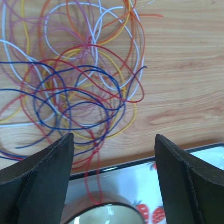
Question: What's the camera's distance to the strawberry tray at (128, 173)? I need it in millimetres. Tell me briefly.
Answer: The camera is 316 mm from the strawberry tray at (128, 173).

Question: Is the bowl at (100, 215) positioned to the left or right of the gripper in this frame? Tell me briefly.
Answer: Left, judging by the image.

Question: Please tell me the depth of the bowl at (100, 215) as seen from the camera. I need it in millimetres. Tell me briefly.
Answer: The camera is 239 mm from the bowl at (100, 215).

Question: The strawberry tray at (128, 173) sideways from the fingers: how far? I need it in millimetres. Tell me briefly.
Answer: My estimate is 21 mm right.

